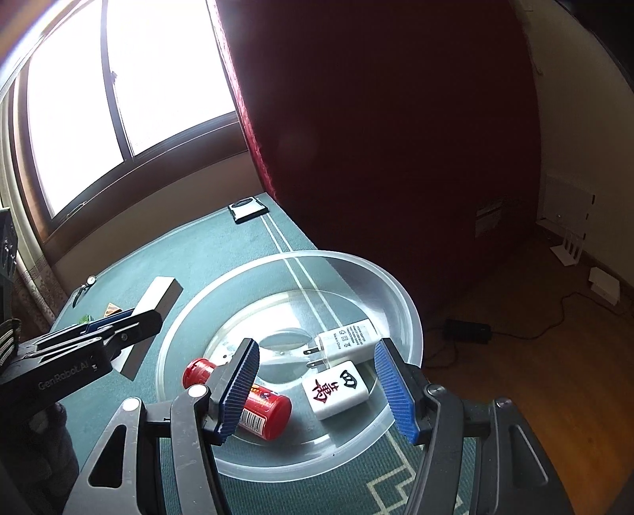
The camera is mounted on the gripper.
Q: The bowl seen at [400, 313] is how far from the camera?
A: 18.1 centimeters
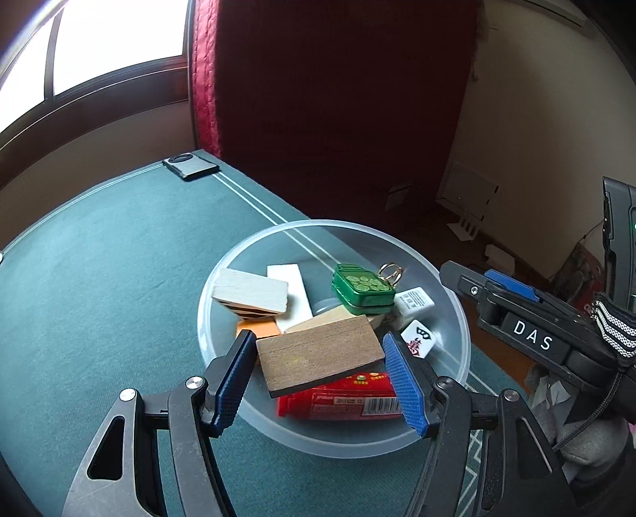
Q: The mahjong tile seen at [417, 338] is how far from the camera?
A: 18.9 centimeters
